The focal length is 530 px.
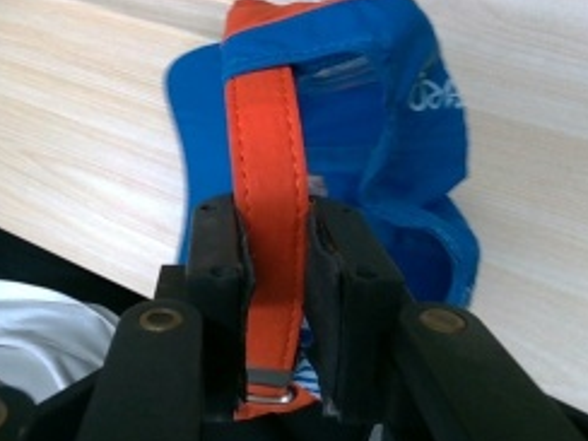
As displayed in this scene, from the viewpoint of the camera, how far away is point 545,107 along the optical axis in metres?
0.30

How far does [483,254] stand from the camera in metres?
0.32

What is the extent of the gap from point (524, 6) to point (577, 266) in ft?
0.48

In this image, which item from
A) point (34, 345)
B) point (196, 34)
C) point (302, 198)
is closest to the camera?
point (302, 198)

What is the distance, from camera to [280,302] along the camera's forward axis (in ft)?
0.38

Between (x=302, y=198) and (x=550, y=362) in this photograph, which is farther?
(x=550, y=362)

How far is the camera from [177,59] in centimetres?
32.7

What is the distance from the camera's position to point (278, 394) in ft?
0.45

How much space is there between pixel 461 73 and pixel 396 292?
0.27 m

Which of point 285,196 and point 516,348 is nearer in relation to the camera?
point 285,196

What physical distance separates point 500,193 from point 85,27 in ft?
1.00

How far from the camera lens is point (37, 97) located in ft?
1.27

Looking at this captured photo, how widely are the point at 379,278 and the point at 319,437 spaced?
40.6cm

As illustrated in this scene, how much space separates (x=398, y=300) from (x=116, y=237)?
0.34m

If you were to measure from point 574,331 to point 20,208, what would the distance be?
39.6 cm

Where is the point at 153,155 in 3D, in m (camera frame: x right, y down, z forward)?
(-0.102, -0.047, 0.369)

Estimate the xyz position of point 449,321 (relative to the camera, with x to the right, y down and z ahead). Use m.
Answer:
(0.021, 0.014, 0.075)

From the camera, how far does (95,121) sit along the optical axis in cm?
37.8

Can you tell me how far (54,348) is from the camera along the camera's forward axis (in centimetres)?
45.6

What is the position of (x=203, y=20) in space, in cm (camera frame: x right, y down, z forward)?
(-6.2, -13.6, 34.7)

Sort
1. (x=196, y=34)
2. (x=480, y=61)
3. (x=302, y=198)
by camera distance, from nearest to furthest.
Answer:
(x=302, y=198) < (x=480, y=61) < (x=196, y=34)

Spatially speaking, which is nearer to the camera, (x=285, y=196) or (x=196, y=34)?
(x=285, y=196)

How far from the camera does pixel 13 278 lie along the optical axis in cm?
50.3
